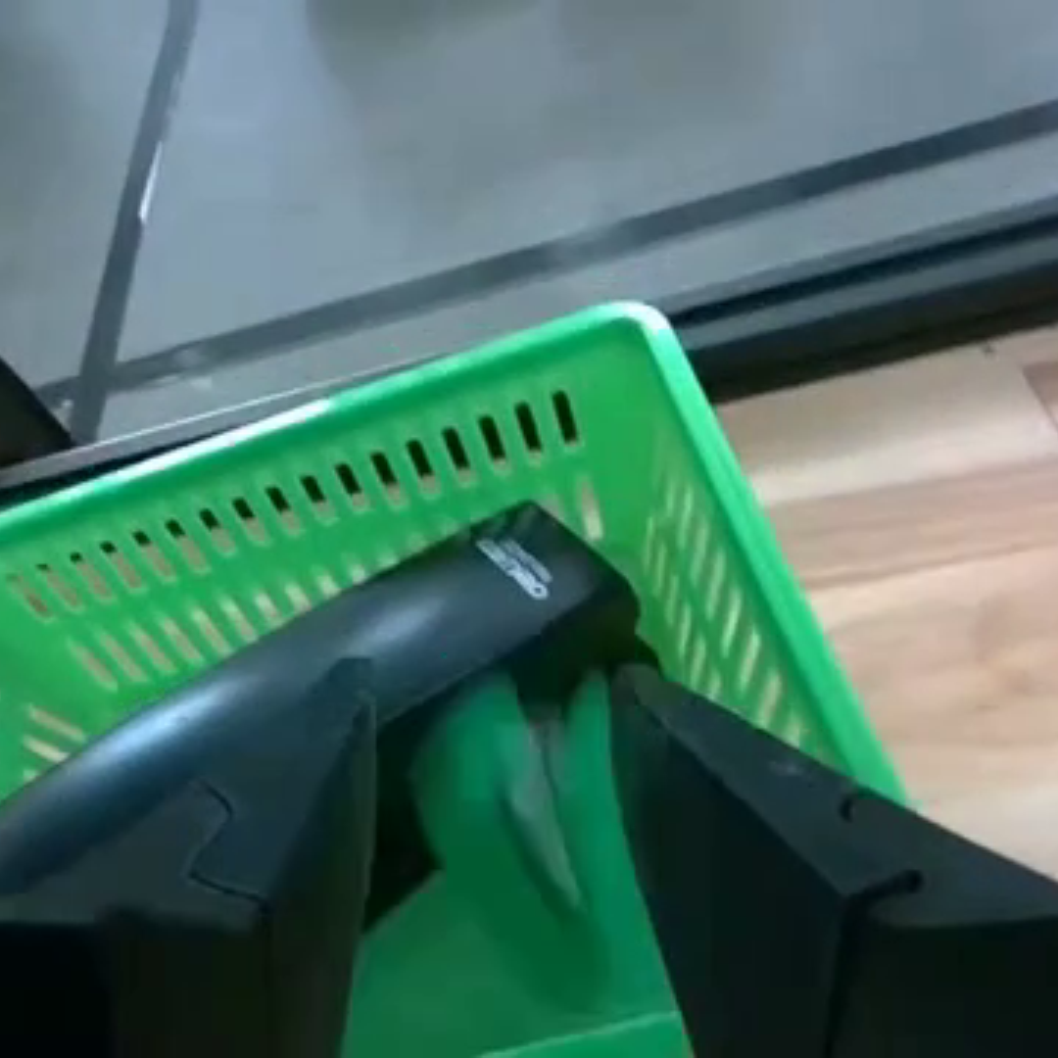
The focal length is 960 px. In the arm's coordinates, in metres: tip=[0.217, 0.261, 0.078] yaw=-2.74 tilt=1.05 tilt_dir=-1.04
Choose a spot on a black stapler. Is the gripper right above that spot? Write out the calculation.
Black stapler: at (445, 624)
Where the gripper would land: (529, 810)
Error right in the picture ≈ -0.008 m
Error up in the picture ≈ 0.024 m
Picture right, in the arm's axes = (cos(yaw), sin(yaw)) = (cos(-2.74), sin(-2.74)) = (-0.920, -0.391)
Picture up, in the arm's axes = (-sin(yaw), cos(yaw)) = (0.391, -0.920)
Move = error right × picture right + error up × picture up = -0.008 × (-0.920, -0.391) + 0.024 × (0.391, -0.920) = (0.017, -0.019) m
New position = tip + move = (0.217, 0.261) + (0.017, -0.019) = (0.234, 0.242) m
Length of the move = √(0.017² + (-0.019)²) = 0.025 m
Lined up (within 0.02 m)? 0.025 ≥ 0.02, so no
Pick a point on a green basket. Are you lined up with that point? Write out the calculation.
Green basket: at (339, 504)
Where the gripper would land: (529, 810)
Error right in the picture ≈ -0.028 m
Error up in the picture ≈ 0.057 m
Picture right, in the arm's axes = (cos(yaw), sin(yaw)) = (cos(-2.74), sin(-2.74)) = (-0.920, -0.391)
Picture up, in the arm's axes = (-sin(yaw), cos(yaw)) = (0.391, -0.920)
Move = error right × picture right + error up × picture up = -0.028 × (-0.920, -0.391) + 0.057 × (0.391, -0.920) = (0.048, -0.041) m
New position = tip + move = (0.217, 0.261) + (0.048, -0.041) = (0.265, 0.220) m
Length of the move = √(0.048² + (-0.041)²) = 0.063 m
Lined up (within 0.02 m)? 0.063 ≥ 0.02, so no
